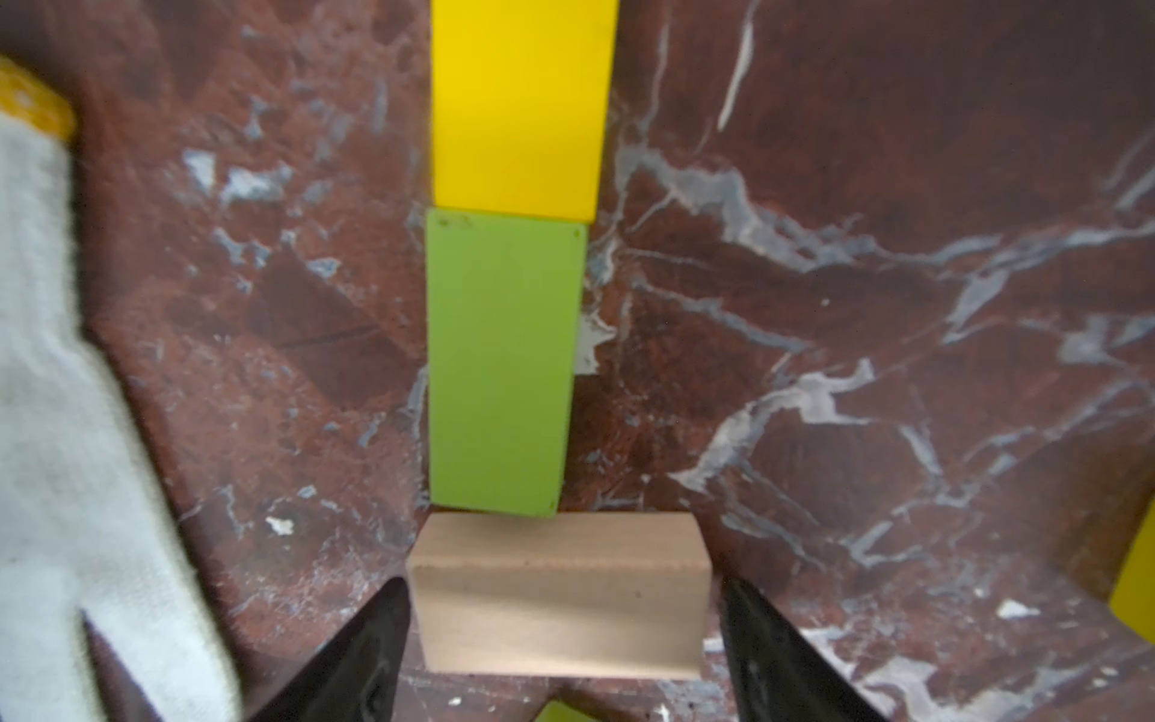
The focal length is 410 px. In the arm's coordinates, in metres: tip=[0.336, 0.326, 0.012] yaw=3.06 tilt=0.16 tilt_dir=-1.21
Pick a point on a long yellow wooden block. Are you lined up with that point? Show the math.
Long yellow wooden block: at (571, 595)
Spot straight below the gripper: (567, 594)
Offset right in the picture ≈ 0.002 m
Offset up in the picture ≈ 0.013 m
Picture right, in the arm's axes = (cos(yaw), sin(yaw)) = (cos(3.06), sin(3.06)) = (-0.997, 0.082)
Picture up, in the arm's axes = (-sin(yaw), cos(yaw)) = (-0.082, -0.997)
Move = offset right × picture right + offset up × picture up = 0.002 × (-0.997, 0.082) + 0.013 × (-0.082, -0.997) = (-0.003, -0.013) m
New position = tip + move = (0.336, 0.326) + (-0.003, -0.013) = (0.333, 0.313) m
Distance to move = √((-0.003)² + (-0.013)²) = 0.013 m
Lined up (within 0.02 m)? 0.013 < 0.02, so yes
